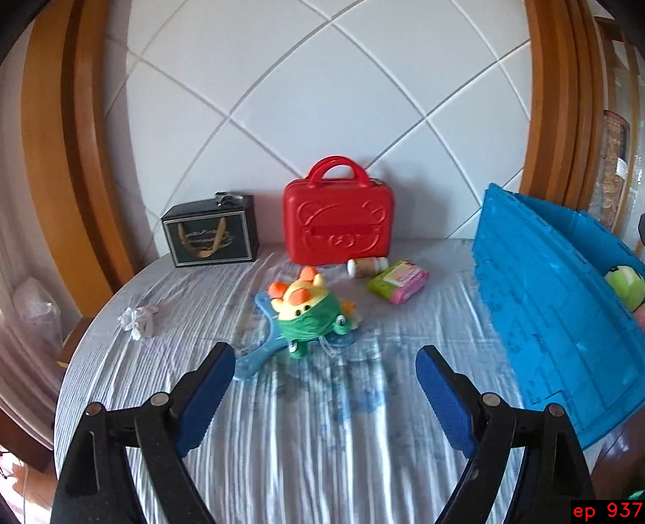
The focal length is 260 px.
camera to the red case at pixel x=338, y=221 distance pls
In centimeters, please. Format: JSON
{"estimate_cm": 63.6}

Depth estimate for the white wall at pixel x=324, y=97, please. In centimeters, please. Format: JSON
{"estimate_cm": 61.6}

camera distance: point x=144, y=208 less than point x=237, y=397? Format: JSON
{"estimate": false}

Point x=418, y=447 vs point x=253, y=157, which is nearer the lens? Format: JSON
{"estimate": "point x=418, y=447"}

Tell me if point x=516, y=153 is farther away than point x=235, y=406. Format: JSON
{"estimate": true}

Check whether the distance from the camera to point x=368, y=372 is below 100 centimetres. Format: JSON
{"estimate": true}

